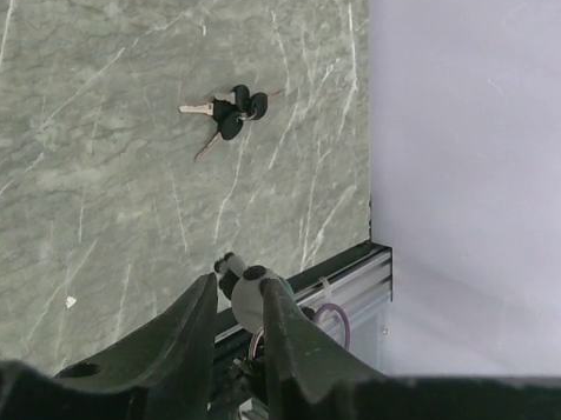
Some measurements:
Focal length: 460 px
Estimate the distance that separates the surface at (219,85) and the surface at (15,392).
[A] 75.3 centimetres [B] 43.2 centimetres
[B] 43.2 centimetres
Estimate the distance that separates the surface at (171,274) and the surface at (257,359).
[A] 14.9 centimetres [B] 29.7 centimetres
[A] 14.9 centimetres
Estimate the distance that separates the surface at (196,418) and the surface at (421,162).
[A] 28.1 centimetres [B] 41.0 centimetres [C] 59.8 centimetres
[C] 59.8 centimetres
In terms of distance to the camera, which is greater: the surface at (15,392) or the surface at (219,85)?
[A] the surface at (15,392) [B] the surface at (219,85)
[B] the surface at (219,85)
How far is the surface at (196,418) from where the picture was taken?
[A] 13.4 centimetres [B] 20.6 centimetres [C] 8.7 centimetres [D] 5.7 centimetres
[C] 8.7 centimetres
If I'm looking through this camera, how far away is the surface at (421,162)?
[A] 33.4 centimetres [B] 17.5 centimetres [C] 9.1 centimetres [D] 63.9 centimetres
[D] 63.9 centimetres
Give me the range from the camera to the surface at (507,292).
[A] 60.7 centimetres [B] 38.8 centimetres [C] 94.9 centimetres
[A] 60.7 centimetres
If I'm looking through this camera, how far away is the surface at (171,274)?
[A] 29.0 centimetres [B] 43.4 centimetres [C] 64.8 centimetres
[B] 43.4 centimetres
